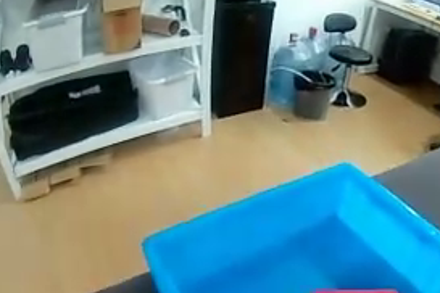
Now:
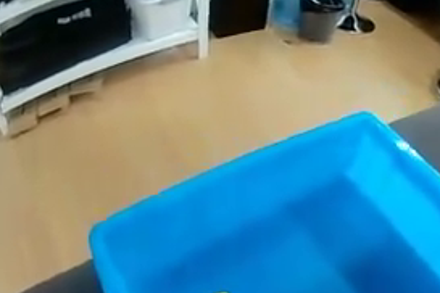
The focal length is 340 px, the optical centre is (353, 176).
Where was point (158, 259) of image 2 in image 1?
[190, 273]
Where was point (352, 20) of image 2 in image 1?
[344, 95]
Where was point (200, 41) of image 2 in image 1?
[203, 120]
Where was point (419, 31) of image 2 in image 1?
[409, 101]
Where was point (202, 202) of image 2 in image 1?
[226, 226]
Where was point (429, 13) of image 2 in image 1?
[417, 83]
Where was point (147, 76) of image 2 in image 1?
[153, 153]
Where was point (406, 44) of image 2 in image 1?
[397, 115]
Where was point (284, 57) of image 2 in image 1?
[282, 134]
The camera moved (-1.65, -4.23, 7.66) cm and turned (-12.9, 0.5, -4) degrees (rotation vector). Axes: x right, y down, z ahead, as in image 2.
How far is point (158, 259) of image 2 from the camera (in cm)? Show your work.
In image 1: (190, 273)
Lens distortion: too large to triangulate
Depth by eye ≈ 19.6 cm
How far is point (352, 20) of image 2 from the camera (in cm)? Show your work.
In image 1: (344, 95)
Lens distortion: too large to triangulate
Depth by eye ≈ 211.6 cm
